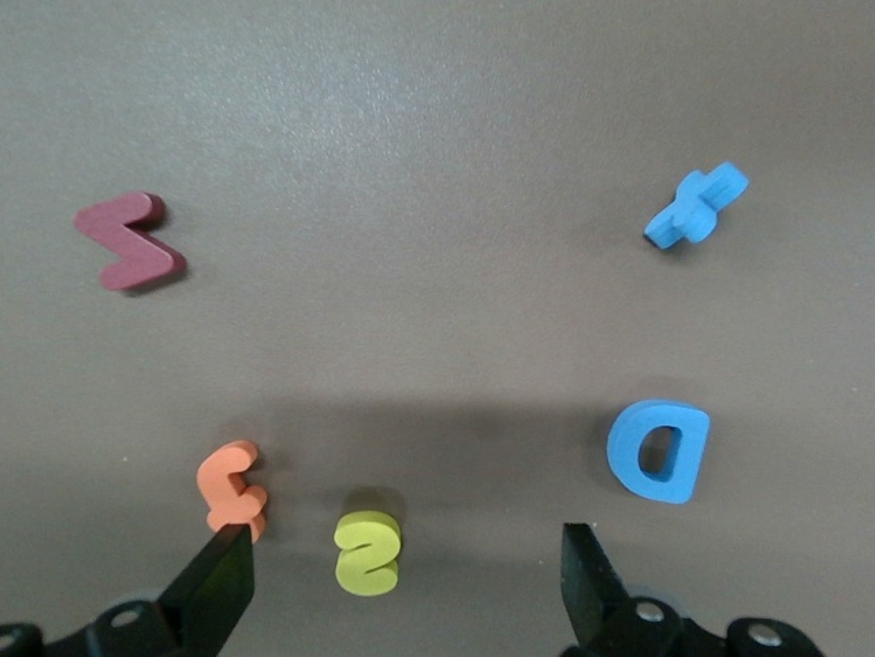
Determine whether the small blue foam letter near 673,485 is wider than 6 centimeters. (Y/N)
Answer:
N.
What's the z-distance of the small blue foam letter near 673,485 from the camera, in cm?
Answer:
16.6 centimeters.
